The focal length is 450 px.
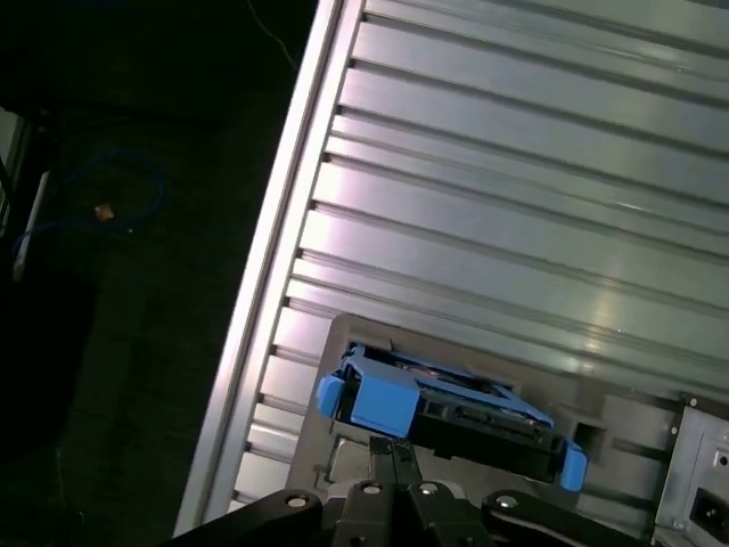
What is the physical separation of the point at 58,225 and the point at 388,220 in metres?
1.167

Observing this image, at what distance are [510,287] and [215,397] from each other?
24.8 centimetres

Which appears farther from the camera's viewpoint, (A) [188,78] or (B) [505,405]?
(A) [188,78]

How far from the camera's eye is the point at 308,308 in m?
0.358

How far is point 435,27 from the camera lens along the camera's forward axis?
36.0 cm

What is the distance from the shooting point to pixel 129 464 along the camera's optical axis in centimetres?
116.0

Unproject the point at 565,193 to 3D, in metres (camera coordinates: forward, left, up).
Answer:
(0.354, -0.158, 0.067)

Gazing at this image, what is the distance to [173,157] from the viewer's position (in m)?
1.187

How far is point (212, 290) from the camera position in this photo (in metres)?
1.167

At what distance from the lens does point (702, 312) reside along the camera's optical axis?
348 millimetres

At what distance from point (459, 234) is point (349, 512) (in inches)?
11.07

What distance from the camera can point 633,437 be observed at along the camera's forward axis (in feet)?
1.132

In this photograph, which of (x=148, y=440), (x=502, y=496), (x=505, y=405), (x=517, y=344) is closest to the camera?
(x=502, y=496)

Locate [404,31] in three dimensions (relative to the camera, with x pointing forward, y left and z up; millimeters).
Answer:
(362, -33, 200)

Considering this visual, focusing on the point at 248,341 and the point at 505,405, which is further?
the point at 248,341

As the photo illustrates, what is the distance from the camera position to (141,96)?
1.201 meters

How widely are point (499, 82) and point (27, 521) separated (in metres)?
1.494

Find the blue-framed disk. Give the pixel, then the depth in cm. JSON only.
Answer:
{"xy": [456, 413], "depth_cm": 19.9}
